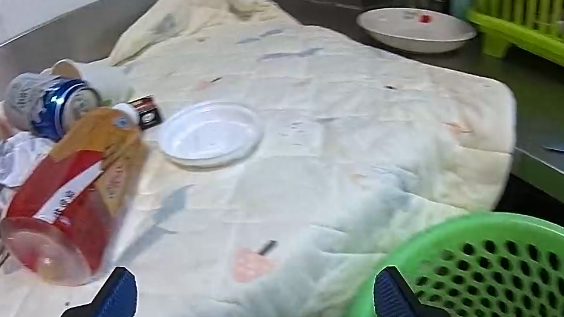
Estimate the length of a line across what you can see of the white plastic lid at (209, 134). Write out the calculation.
Real size ≈ 9.8 cm
Edges: (159, 146), (260, 124)
Apparent size = √((260 − 159)² + (146 − 124)²) = 103 px
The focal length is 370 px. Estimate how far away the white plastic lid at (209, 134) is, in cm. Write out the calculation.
Depth = focal length × real size / apparent size = 370 × 9.8 / 103 = 35.2 cm
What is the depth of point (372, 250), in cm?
28.0
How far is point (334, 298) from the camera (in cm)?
26.3
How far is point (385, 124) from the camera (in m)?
0.314
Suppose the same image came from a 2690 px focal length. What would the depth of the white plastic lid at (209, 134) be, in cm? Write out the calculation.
Depth = focal length × real size / apparent size = 2690 × 9.8 / 103 = 255.9 cm
